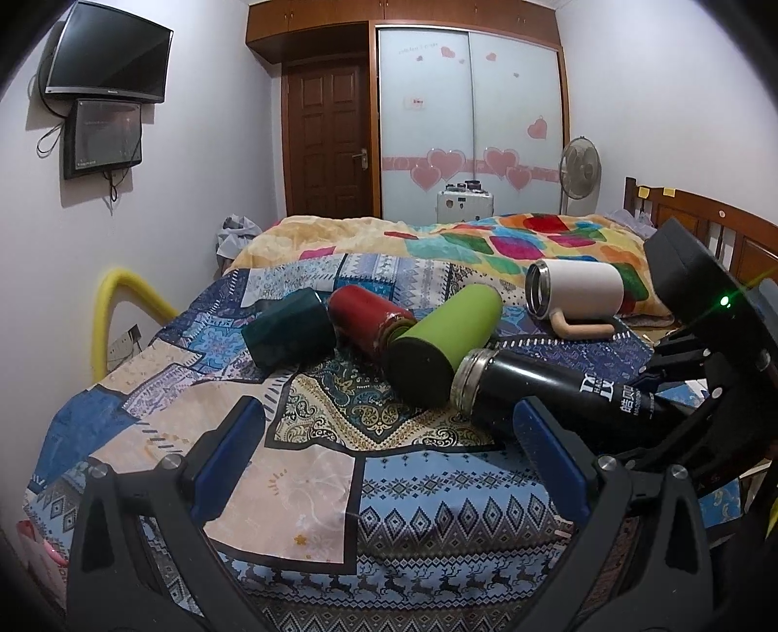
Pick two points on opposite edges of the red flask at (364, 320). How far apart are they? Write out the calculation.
Real size ≈ 5.9 cm
Endpoints: (348, 341), (382, 297)
Size in pixels = sqrt((382 - 348)^2 + (341 - 297)^2) = 56 px
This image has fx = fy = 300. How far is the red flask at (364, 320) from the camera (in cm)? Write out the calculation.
Distance = focal length * real size / size in pixels = 300 * 5.9 / 56 = 31.6 cm
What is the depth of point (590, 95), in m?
1.33
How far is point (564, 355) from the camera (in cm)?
29.6
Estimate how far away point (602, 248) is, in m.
0.82
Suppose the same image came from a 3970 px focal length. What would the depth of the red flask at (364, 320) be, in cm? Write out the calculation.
Distance = focal length * real size / size in pixels = 3970 * 5.9 / 56 = 418.3 cm
